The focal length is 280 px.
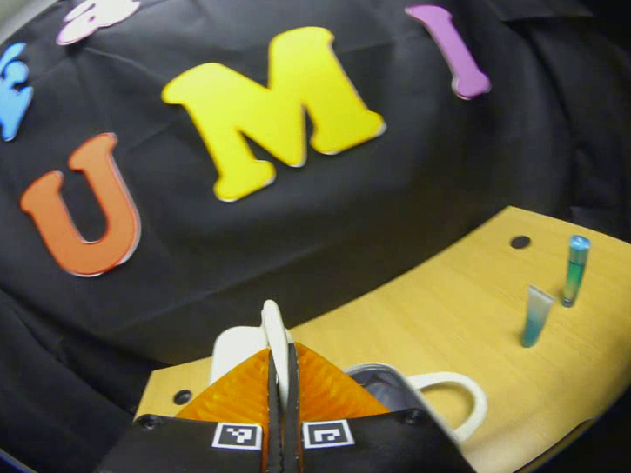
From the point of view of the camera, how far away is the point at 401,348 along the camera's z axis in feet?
1.36

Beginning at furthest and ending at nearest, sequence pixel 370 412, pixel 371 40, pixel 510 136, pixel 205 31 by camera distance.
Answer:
1. pixel 510 136
2. pixel 371 40
3. pixel 205 31
4. pixel 370 412

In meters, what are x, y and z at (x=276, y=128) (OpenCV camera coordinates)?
(-0.073, -0.244, 0.510)

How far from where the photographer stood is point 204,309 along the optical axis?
59.0cm

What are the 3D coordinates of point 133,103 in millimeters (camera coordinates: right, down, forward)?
(-373, -319, 428)

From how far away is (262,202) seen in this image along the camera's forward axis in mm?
546

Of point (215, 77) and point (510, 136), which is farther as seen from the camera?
point (510, 136)

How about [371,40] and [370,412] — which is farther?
[371,40]

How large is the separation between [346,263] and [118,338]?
24.81 inches

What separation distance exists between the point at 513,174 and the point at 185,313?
102.4 centimetres

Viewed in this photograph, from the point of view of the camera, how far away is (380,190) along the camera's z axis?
60.3 centimetres

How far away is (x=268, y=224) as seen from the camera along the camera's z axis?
56.6 centimetres

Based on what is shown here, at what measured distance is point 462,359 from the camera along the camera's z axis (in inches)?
13.32

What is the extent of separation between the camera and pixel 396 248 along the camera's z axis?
66.6 centimetres

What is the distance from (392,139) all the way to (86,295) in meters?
0.84

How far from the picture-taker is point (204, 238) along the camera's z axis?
0.54m

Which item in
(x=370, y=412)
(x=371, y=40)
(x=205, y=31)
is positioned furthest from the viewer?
(x=371, y=40)

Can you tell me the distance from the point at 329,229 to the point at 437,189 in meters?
0.30

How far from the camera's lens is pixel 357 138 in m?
0.55

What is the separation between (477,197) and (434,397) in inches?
24.52

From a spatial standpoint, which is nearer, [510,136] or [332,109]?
[332,109]

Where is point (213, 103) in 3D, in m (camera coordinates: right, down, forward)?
(-0.194, -0.300, 0.462)

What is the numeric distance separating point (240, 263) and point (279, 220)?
0.14 metres
